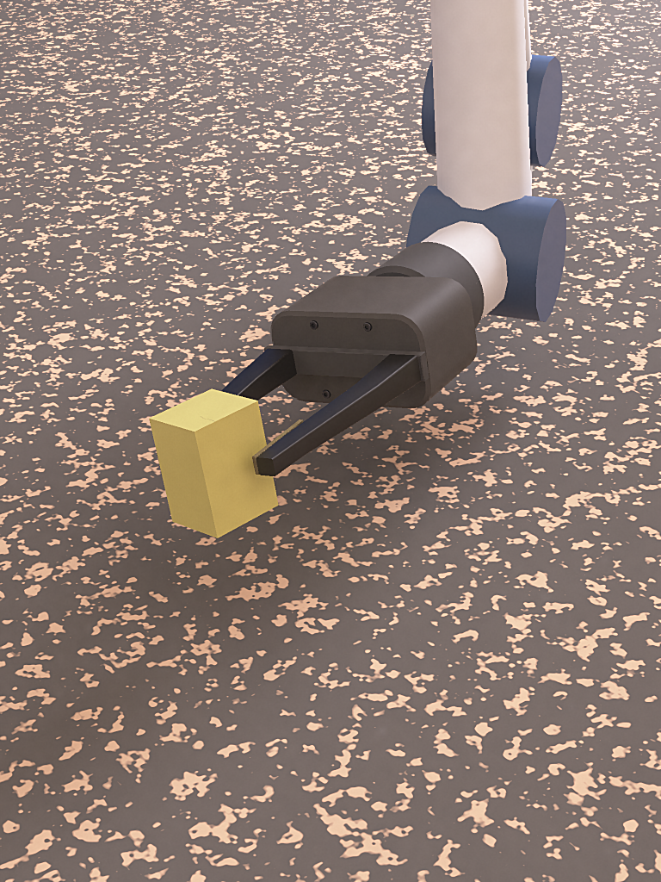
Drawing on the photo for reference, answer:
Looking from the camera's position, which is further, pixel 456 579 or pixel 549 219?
pixel 549 219

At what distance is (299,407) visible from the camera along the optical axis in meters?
0.997

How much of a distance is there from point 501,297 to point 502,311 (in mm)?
20

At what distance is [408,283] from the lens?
0.884 metres

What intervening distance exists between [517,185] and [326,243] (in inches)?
11.28

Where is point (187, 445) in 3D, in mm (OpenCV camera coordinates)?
(-67, 2, 741)

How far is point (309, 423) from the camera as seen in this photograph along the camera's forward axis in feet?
2.555

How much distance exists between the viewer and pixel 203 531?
76.0 centimetres

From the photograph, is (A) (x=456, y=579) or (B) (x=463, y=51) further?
(B) (x=463, y=51)

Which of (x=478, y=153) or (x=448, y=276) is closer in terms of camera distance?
(x=448, y=276)

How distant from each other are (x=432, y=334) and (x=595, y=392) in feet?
0.653

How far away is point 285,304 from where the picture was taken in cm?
113.9

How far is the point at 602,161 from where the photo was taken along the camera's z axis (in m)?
1.396

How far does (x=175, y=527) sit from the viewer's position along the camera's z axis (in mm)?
875

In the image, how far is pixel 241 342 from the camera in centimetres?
108.4

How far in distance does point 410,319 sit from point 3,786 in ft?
1.045

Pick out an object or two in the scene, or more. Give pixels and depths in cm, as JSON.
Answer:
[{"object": "block", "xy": [213, 462], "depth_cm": 74.3}]

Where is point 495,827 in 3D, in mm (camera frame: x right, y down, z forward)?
(69, 161, 660)
